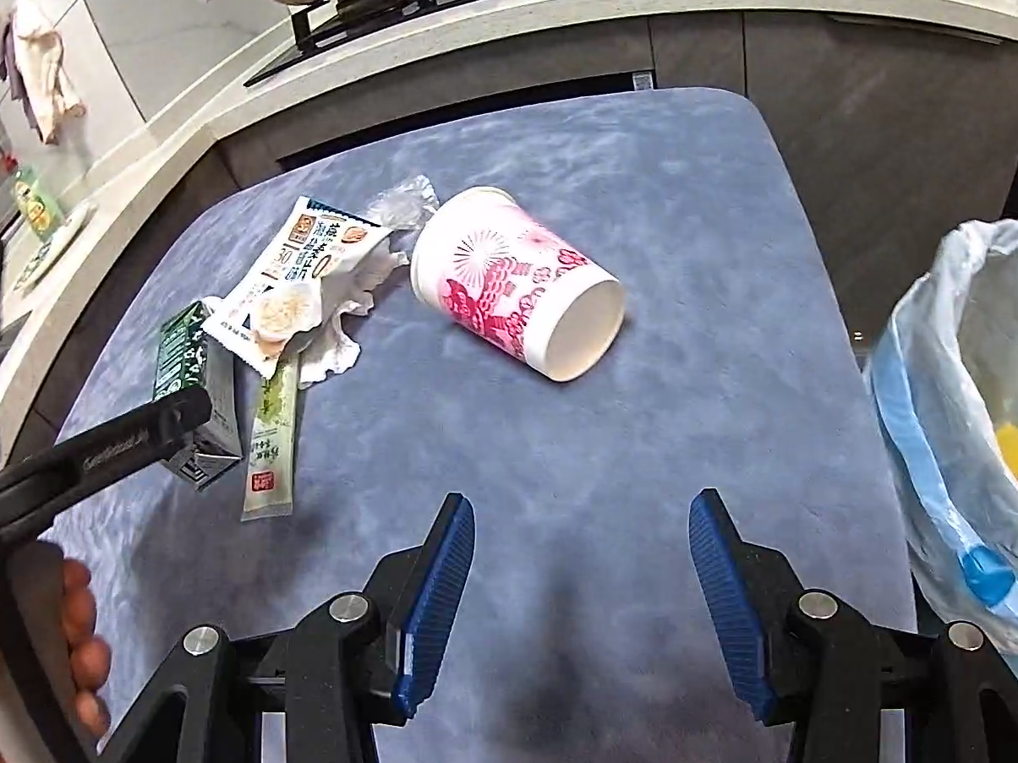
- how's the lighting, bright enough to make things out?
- yes, bright and clear
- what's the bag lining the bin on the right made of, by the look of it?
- thin translucent plastic
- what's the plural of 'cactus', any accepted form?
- cacti or cactuses
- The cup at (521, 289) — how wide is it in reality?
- 55 millimetres
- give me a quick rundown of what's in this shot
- A gripper with blue-lined jaws faces a blue-grey surface holding a tipped-over paper cup, a green carton and some used wrappers, with a lined bin off to the right.
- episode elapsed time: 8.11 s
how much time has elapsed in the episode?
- 8.11 s have elapsed in the episode.
